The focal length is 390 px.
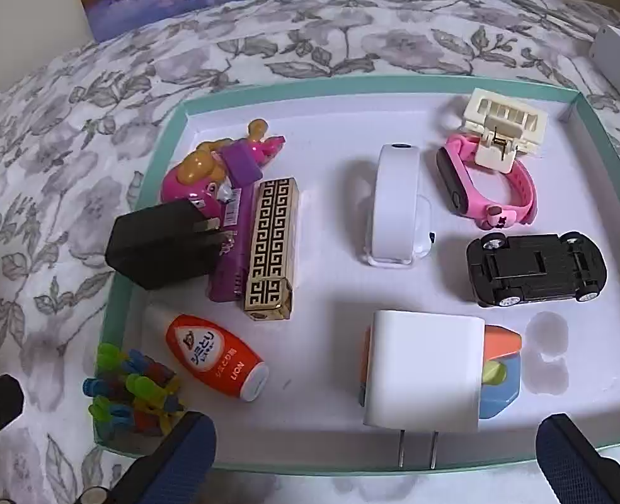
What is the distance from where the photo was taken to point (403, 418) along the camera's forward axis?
0.12 meters

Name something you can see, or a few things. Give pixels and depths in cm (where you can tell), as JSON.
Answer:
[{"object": "charger", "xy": [423, 381], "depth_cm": 12.1}, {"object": "bottle", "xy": [215, 359], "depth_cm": 16.6}, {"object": "plug block", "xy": [155, 249], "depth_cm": 17.8}, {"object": "toy car", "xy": [536, 271], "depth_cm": 15.5}, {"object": "bench", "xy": [19, 211]}, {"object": "wristband", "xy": [455, 184], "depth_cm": 19.9}]

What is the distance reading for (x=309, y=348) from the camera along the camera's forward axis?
0.18 m

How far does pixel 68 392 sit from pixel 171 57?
31.5 centimetres

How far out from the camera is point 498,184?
0.694 ft

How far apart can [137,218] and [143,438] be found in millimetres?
113

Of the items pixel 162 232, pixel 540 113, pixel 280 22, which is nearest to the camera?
pixel 162 232

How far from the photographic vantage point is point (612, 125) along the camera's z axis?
0.757 ft

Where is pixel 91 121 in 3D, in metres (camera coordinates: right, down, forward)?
(-0.226, -0.138, 0.337)

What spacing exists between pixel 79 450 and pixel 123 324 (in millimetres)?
83

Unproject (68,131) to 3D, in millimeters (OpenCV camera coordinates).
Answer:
(-257, -132, 338)

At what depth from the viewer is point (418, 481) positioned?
14.4 centimetres

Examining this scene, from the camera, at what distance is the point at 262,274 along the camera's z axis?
0.19 metres

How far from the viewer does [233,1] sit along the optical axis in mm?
426

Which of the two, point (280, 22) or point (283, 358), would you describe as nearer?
point (283, 358)

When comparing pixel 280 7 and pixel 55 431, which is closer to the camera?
pixel 55 431

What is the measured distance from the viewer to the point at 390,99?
24.9 cm

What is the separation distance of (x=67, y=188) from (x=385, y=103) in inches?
10.67
